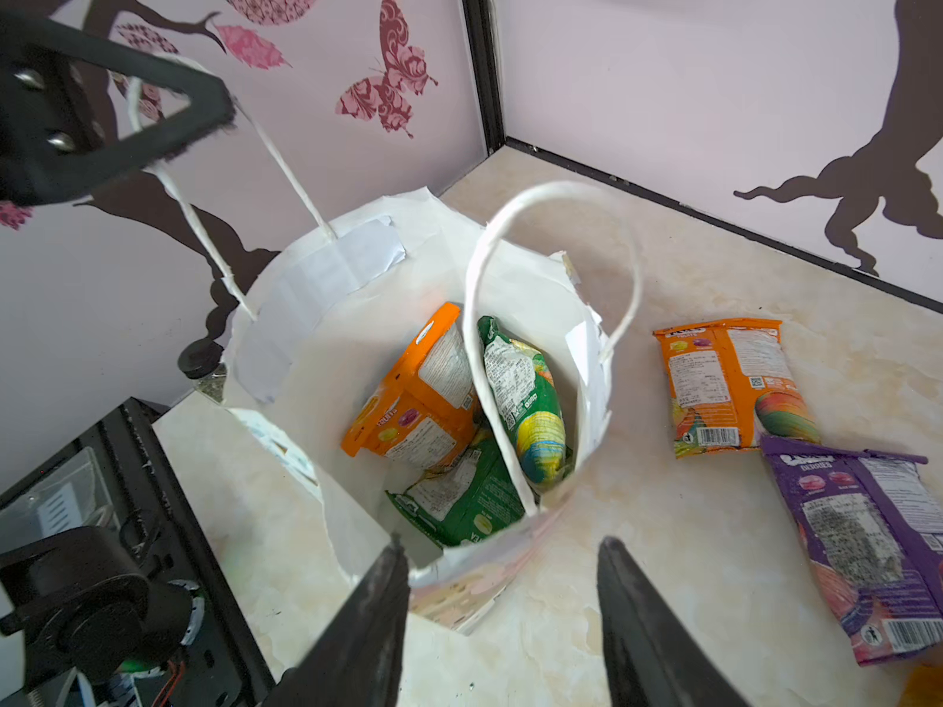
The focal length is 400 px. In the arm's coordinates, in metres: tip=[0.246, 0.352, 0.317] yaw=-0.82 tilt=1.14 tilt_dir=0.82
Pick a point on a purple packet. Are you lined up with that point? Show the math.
Purple packet: pixel (868, 532)
Going straight down, the gripper lands at: (547, 638)
Offset right in the image ≈ 0.251 m
Offset up in the image ≈ 0.056 m
Image right, in the arm's axes = (cos(yaw), sin(yaw)) = (cos(-0.82), sin(-0.82)) = (0.682, -0.731)
Image up, in the arm's axes = (-sin(yaw), cos(yaw)) = (0.731, 0.682)
Move = offset right × image right + offset up × image up = 0.251 × (0.682, -0.731) + 0.056 × (0.731, 0.682) = (0.212, -0.145) m
Target = tip + move = (0.246, 0.352) + (0.212, -0.145) = (0.458, 0.207) m
Length of the move = √(0.212² + (-0.145)²) = 0.257 m
Lined up (within 0.02 m)? 0.257 ≥ 0.02, so no
